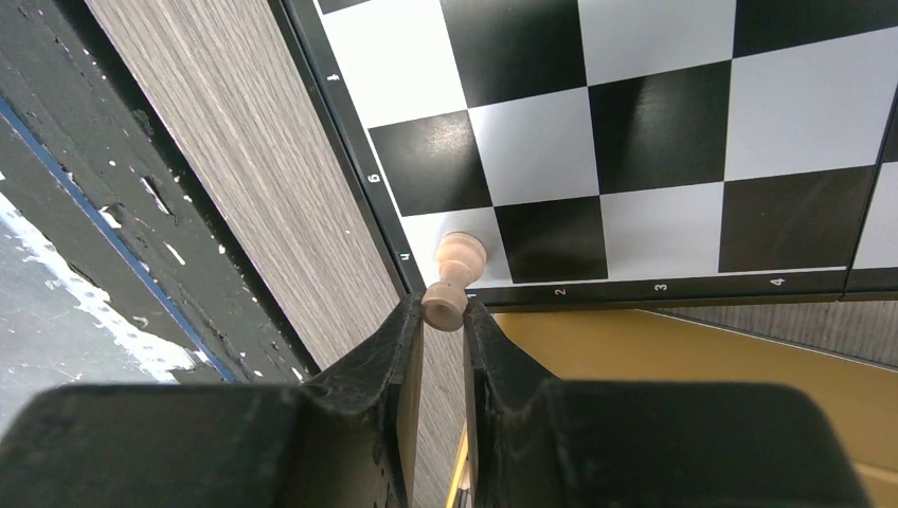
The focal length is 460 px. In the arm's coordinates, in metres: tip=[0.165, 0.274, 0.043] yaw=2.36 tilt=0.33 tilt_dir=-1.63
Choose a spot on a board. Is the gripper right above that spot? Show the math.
Board: pixel (641, 138)
Going straight down, the gripper lands at: (454, 273)
Offset right in the picture ≈ 0.050 m
Offset up in the picture ≈ 0.057 m
Picture right, in the arm's axes = (cos(yaw), sin(yaw)) = (cos(2.36), sin(2.36)) = (-0.710, 0.704)
Picture up, in the arm's axes = (-sin(yaw), cos(yaw)) = (-0.704, -0.710)
Move = offset right · picture right + offset up · picture up = 0.050 · (-0.710, 0.704) + 0.057 · (-0.704, -0.710) = (-0.076, -0.005) m
Goal = tip + move = (0.165, 0.274) + (-0.076, -0.005) = (0.089, 0.269) m
Distance to move = √((-0.076)² + (-0.005)²) = 0.076 m
Lined up (within 0.02 m)? 0.076 ≥ 0.02, so no
